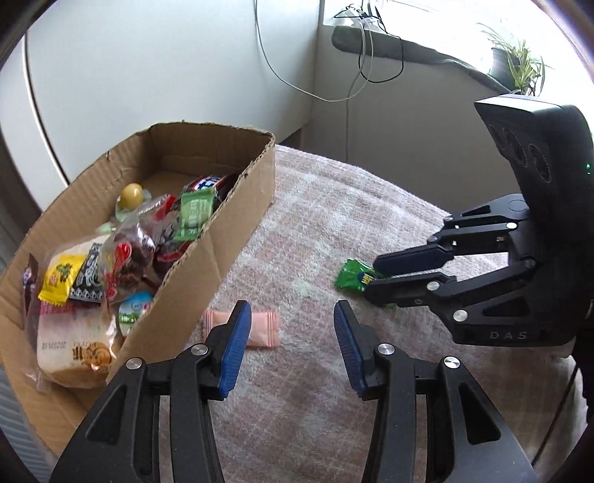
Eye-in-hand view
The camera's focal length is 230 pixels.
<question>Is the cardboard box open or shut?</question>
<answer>The cardboard box is open at the top.</answer>
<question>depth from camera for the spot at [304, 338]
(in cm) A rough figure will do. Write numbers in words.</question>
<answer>Thirteen centimetres</answer>
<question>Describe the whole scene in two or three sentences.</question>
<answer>A cardboard box of assorted wrapped items stands on a surface covered with pale checked cloth, with a pink wrapper and a green wrapper lying outside it. Black gripper fingers with blue tips reach in from the bottom, and another black gripper comes in from the right beside the green wrapper. Behind are white panels, some loose cables and a potted plant by a bright window.</answer>
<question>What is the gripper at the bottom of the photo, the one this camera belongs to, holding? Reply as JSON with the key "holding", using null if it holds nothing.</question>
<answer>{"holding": null}</answer>
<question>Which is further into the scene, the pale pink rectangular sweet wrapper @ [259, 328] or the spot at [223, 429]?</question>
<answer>The pale pink rectangular sweet wrapper @ [259, 328]</answer>
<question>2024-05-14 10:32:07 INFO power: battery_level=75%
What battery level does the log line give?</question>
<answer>75%</answer>
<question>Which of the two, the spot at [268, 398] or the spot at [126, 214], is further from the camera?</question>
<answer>The spot at [126, 214]</answer>
